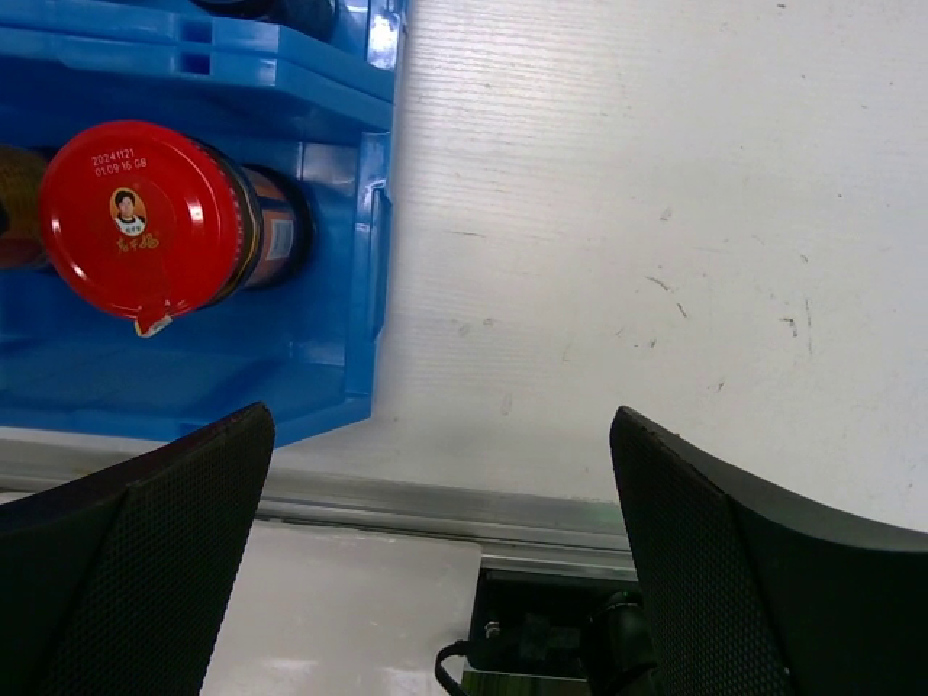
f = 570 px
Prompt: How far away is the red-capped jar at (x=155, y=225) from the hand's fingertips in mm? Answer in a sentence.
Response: Measured from the fingertips, the red-capped jar at (x=155, y=225) is 119 mm away.

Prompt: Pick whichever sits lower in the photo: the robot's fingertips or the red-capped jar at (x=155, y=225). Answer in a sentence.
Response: In the photo, the robot's fingertips appear lower than the red-capped jar at (x=155, y=225).

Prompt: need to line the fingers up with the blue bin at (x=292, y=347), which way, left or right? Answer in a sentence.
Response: Relative to my fingers, the blue bin at (x=292, y=347) is on my left.

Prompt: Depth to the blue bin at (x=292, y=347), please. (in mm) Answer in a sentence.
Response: From where the picture was taken, the blue bin at (x=292, y=347) is about 335 mm away.

